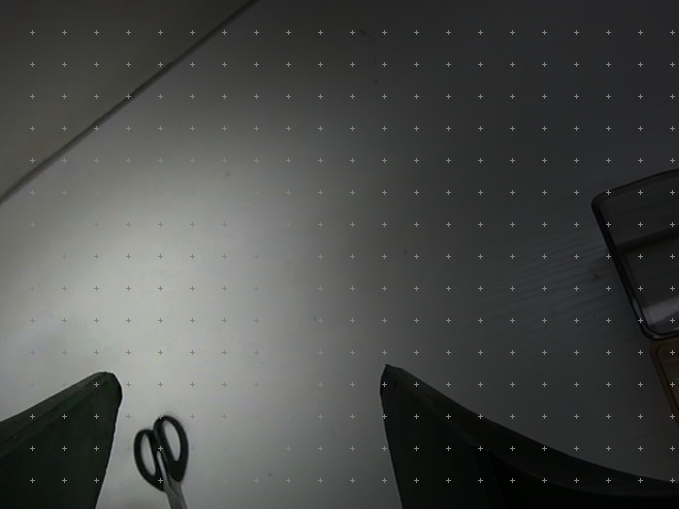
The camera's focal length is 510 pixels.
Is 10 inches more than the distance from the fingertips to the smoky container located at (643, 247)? yes
